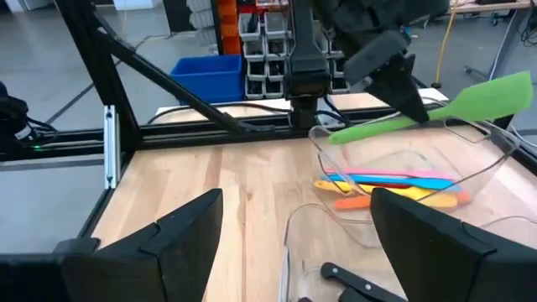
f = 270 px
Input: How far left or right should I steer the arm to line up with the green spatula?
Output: 0.223 m right
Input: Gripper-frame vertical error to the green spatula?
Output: 0.008 m up
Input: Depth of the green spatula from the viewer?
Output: About 0.280 m
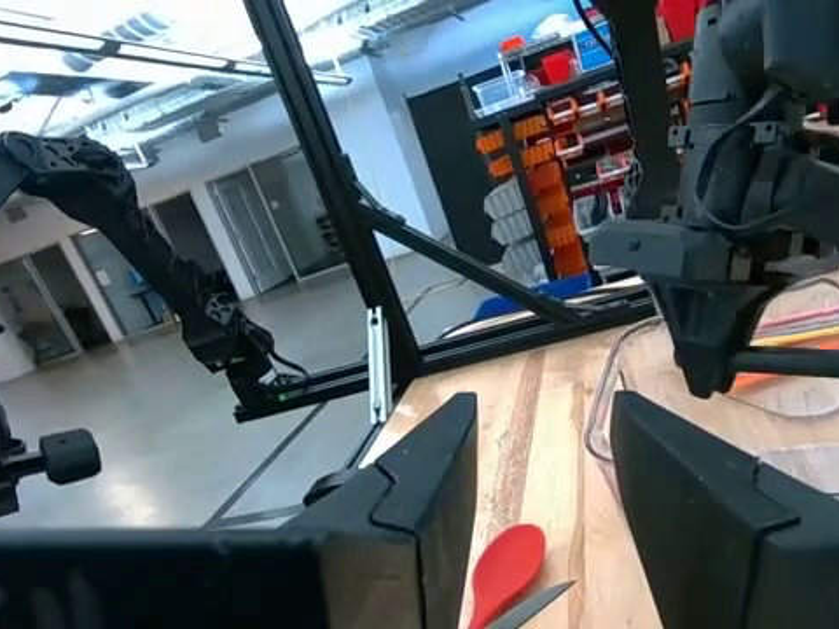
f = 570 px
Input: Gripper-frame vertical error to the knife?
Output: 0.201 m down
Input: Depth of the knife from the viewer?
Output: About 0.308 m
